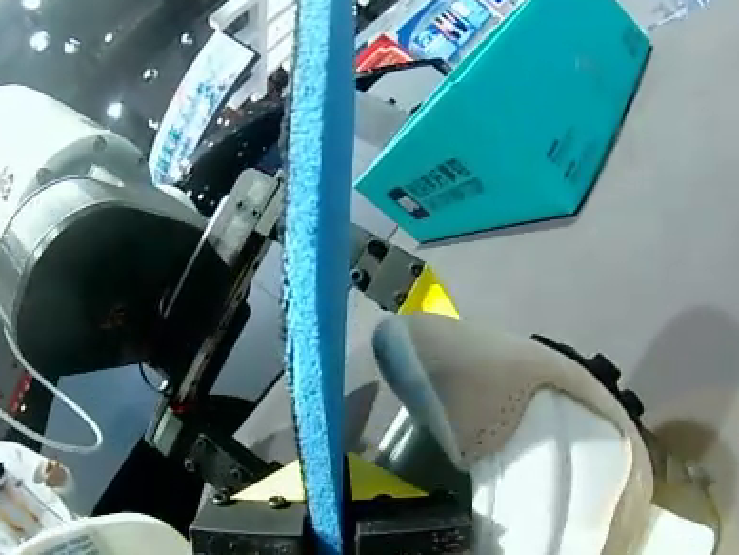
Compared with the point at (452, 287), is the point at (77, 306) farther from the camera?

No

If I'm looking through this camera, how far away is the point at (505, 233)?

~0.391 m

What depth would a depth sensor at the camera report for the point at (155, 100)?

~5.558 m

